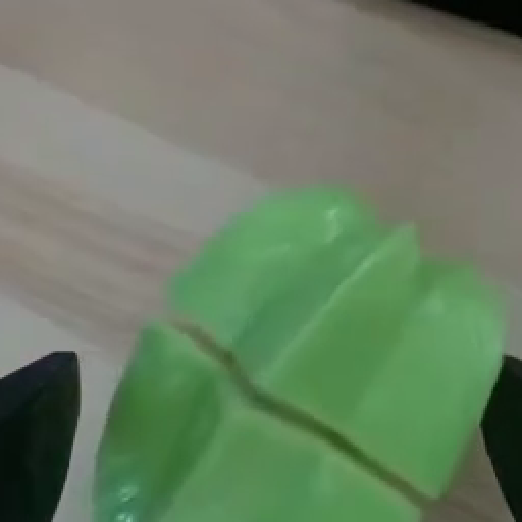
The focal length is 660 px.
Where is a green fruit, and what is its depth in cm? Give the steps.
Location: (300, 402)
Edge pixels: (130, 359), (422, 505)
Apparent span = √((422 − 130)² + (505 − 359)²) = 326 px
Physical span ≈ 4.7 cm
Distance = focal length × physical span / apparent span = 660 × 4.7 / 326 = 9.5 cm
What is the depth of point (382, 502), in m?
0.088
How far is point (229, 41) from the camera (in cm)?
15.6
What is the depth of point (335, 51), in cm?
15.0
